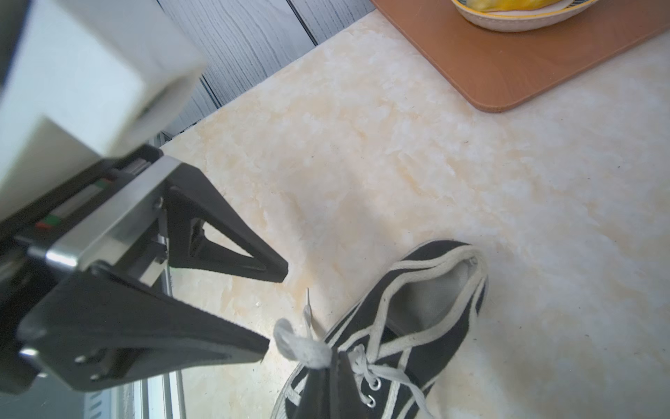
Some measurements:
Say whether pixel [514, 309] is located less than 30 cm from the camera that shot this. yes
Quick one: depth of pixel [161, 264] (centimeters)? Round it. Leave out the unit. 13
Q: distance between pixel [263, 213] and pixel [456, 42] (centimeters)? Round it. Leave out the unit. 35
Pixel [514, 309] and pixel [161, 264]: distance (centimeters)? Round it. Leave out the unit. 27
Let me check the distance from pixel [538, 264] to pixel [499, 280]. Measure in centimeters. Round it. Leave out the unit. 4
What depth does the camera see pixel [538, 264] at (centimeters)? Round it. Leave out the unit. 21
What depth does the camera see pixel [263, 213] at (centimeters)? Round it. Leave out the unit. 32
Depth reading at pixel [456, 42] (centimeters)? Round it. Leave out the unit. 33
